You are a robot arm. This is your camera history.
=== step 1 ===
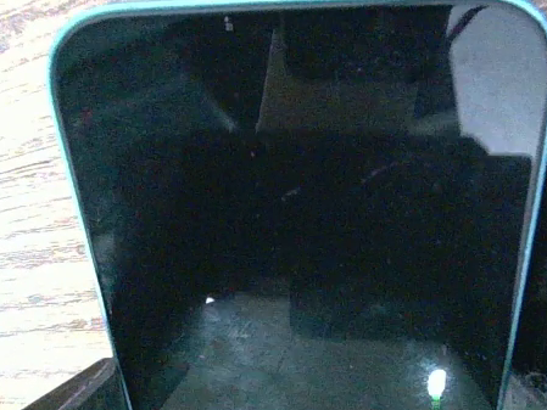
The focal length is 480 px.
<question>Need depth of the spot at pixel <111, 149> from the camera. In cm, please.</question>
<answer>7</answer>
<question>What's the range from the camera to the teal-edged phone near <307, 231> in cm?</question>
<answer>7</answer>
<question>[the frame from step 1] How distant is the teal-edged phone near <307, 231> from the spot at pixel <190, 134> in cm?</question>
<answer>2</answer>
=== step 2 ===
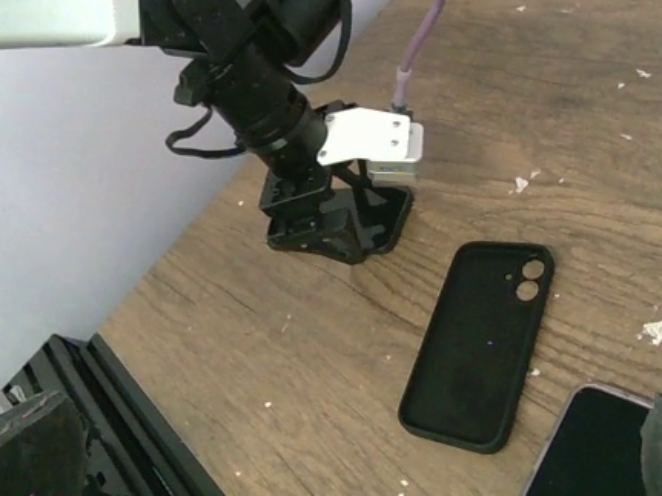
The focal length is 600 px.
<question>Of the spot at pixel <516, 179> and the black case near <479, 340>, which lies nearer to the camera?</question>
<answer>black case near <479, 340></answer>
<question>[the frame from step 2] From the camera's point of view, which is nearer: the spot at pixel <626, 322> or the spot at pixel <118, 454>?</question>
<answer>spot at pixel <626, 322></answer>
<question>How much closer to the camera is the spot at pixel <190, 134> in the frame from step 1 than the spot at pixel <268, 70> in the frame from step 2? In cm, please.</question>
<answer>34</answer>
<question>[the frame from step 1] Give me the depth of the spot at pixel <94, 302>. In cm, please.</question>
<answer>13</answer>
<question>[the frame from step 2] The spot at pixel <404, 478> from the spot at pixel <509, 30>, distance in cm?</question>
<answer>45</answer>
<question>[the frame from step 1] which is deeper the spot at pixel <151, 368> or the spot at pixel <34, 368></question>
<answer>spot at pixel <34, 368></answer>
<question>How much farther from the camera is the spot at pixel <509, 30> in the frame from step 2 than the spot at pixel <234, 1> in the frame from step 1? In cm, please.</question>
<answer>54</answer>
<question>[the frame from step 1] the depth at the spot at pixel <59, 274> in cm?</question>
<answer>14</answer>
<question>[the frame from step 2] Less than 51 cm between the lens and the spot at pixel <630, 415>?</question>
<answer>Yep.</answer>
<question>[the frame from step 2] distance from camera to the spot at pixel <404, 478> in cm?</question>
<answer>39</answer>
